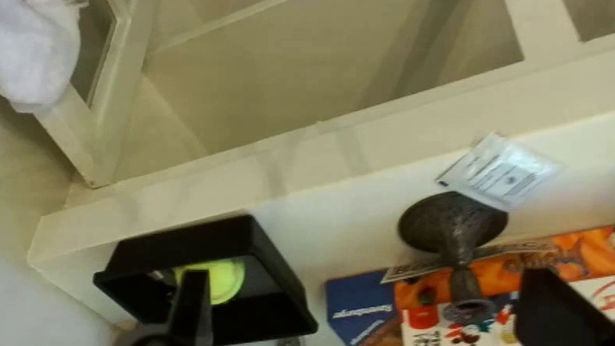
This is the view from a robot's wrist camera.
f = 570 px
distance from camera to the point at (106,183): 626 mm
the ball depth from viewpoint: 499 mm
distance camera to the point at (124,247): 513 mm
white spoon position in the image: no white spoon in view
